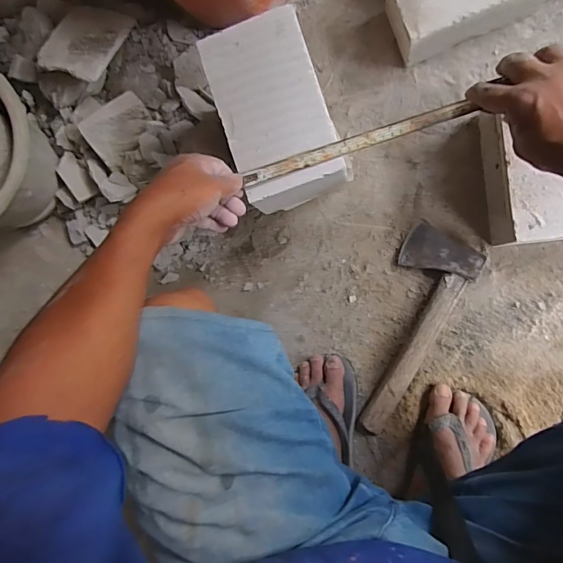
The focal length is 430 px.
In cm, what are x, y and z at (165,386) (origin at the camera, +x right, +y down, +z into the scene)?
(-9.2, 8.3, 34.3)

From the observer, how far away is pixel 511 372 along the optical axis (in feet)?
1.96

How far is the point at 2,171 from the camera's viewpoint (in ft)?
2.02

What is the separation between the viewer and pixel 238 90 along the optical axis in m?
0.49

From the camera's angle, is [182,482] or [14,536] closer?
[14,536]

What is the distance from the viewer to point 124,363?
0.33 meters

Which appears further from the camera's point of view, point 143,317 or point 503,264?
point 503,264

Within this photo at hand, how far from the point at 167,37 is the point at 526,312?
69.2 centimetres

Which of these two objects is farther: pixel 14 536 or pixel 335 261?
pixel 335 261

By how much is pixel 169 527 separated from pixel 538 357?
52.1 centimetres

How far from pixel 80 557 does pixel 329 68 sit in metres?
0.67

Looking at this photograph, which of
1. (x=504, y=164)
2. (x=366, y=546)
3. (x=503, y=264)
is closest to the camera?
(x=366, y=546)

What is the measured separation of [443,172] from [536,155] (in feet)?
0.82

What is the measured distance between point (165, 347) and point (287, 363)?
13.3cm

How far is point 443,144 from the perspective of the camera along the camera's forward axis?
2.062 ft

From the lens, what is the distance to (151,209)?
1.286ft

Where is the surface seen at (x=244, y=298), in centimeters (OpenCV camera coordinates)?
(-5.9, 2.8, 70.0)

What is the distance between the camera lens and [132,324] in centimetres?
34.2

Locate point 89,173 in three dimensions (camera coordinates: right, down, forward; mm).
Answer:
(-309, -174, 697)

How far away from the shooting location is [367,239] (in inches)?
25.94

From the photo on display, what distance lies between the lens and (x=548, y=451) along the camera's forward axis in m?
0.36

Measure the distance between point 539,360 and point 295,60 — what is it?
0.52 m

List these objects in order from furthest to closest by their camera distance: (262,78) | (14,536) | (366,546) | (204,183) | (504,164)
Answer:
1. (504,164)
2. (262,78)
3. (204,183)
4. (366,546)
5. (14,536)
